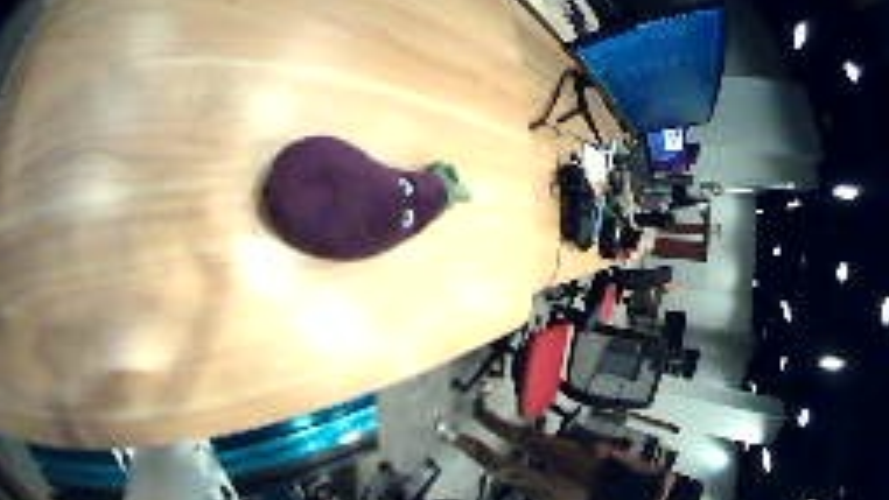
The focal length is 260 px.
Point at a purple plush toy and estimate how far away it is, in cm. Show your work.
Location: (344, 208)
Edge pixels: (333, 258), (367, 158)
Apparent span = √((367 - 333)² + (258 - 158)²) = 106 px
True span ≈ 7.2 cm
Distance = focal length · true span / apparent span = 260 · 7.2 / 106 = 17.7 cm
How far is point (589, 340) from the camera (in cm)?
286.3
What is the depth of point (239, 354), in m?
0.19
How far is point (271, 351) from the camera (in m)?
0.20
